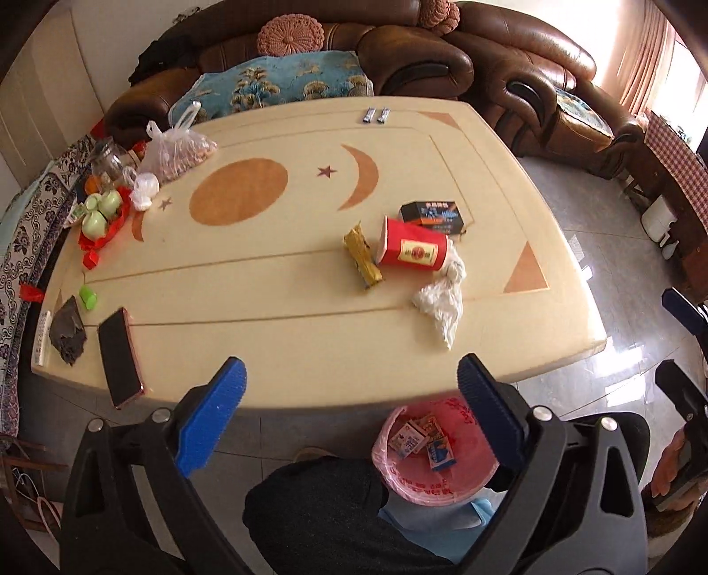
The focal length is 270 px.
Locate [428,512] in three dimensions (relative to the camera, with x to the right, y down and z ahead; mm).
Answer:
(210, 650, 552)

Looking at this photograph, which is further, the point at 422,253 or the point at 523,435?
the point at 422,253

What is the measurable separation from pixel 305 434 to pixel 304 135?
782mm

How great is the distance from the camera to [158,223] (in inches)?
17.43

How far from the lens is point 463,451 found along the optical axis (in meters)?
0.53

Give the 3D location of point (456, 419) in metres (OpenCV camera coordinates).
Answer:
(0.259, 0.341, 0.597)

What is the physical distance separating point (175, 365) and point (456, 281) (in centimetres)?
41.3

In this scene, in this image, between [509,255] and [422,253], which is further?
[509,255]

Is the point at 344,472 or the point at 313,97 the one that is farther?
the point at 313,97

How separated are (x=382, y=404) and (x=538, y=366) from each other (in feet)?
0.75

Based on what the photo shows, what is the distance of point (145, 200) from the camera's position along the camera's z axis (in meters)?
0.45

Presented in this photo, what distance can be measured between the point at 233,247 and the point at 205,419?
376 mm

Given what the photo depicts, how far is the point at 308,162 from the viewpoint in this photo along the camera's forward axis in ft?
1.66

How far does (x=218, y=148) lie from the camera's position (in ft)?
1.83

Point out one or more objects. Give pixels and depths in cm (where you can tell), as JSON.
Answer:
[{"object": "black box", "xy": [432, 215], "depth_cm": 39.6}, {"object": "gold wrapper", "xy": [363, 259], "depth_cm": 35.7}, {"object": "phone", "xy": [118, 356]}, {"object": "crumpled white tissue", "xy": [440, 301], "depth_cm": 33.9}, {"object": "tipped red paper cup", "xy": [414, 250], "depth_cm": 33.0}, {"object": "jar", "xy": [106, 162]}]

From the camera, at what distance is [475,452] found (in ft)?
1.59

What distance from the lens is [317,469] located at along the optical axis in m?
0.34

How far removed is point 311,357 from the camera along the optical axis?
0.33 m
